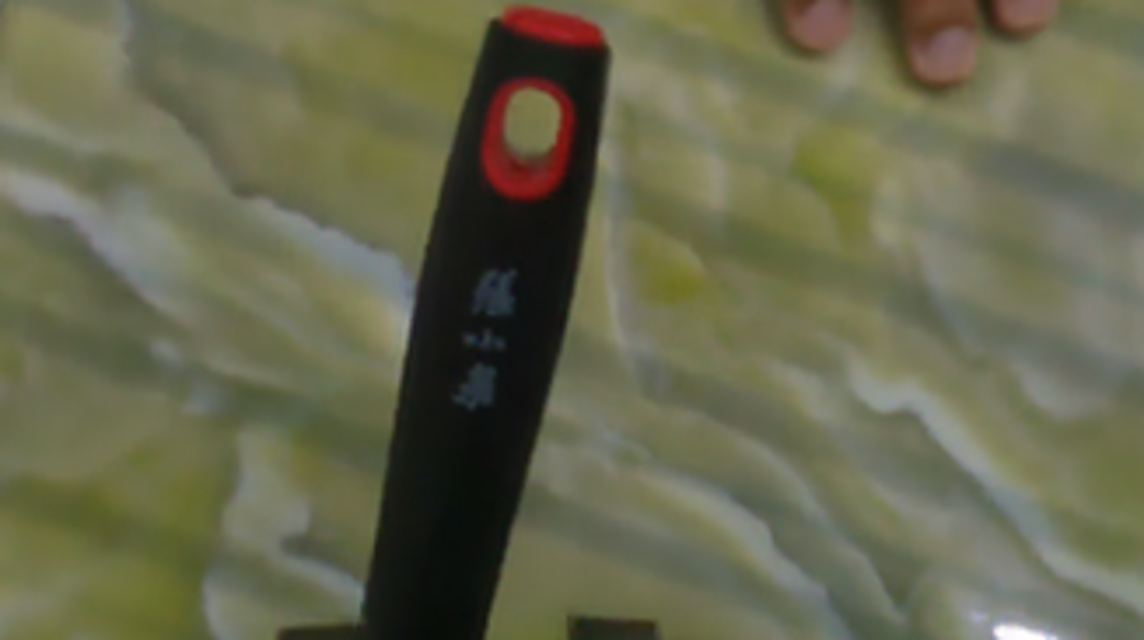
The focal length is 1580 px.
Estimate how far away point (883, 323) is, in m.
0.390
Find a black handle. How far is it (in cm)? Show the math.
Position in the image: (498, 278)
Edges: (406, 347), (550, 376)
Size in the image = √((550 - 406)² + (376 - 347)²) = 147 px
Physical size ≈ 2.4 cm
Depth = focal length · physical size / size in the image = 1580 · 2.4 / 147 = 25.8 cm
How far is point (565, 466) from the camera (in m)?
0.390
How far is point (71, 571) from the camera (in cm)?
39.0
